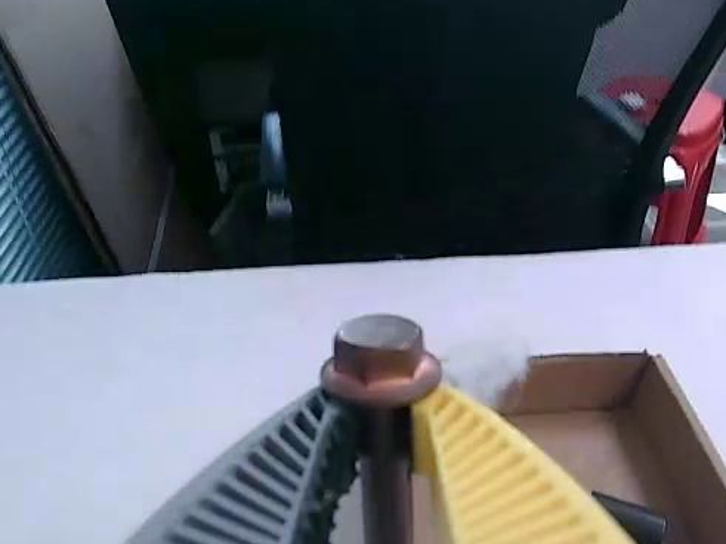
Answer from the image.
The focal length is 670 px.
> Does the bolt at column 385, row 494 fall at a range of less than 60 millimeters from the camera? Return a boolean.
false
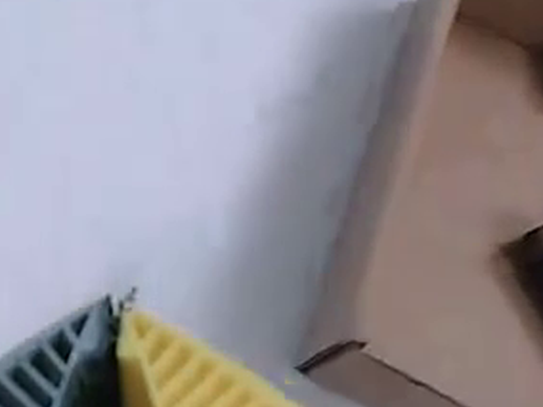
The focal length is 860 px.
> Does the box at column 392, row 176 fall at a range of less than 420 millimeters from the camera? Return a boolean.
true
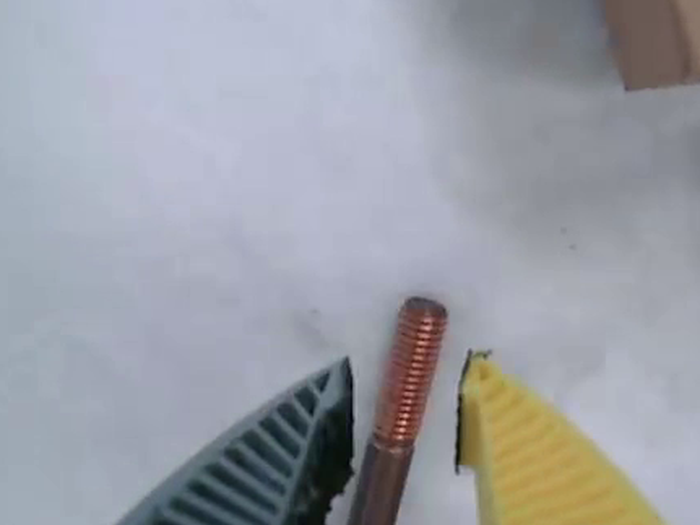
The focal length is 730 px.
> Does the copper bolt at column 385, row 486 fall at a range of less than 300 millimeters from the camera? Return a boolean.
true
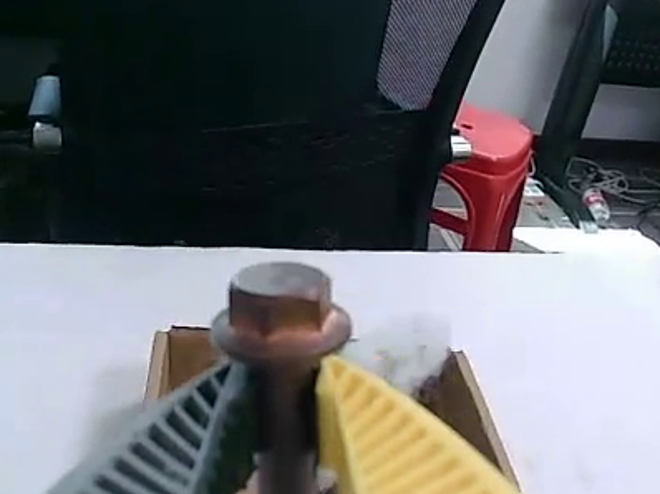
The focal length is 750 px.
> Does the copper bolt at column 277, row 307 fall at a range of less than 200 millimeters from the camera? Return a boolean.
true
